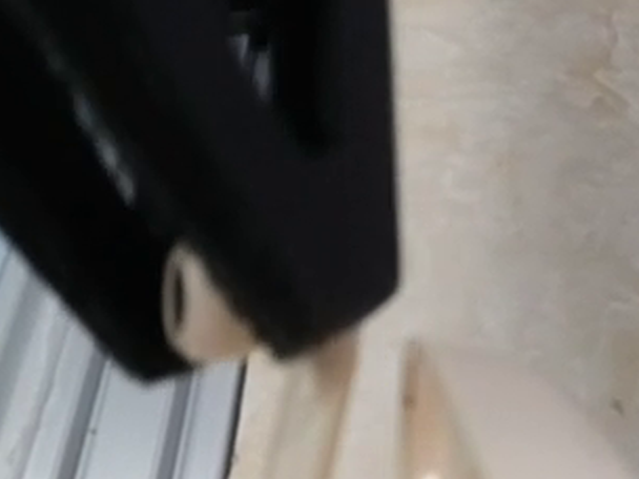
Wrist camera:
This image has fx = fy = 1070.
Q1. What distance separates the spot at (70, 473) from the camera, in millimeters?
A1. 300 mm.

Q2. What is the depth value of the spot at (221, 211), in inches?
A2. 3.3 in.

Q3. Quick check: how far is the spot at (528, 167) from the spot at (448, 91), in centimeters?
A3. 5.1 cm.

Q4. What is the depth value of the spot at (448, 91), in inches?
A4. 15.7 in.

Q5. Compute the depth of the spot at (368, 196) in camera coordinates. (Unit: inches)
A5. 3.8 in.

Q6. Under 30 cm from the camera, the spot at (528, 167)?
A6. No.

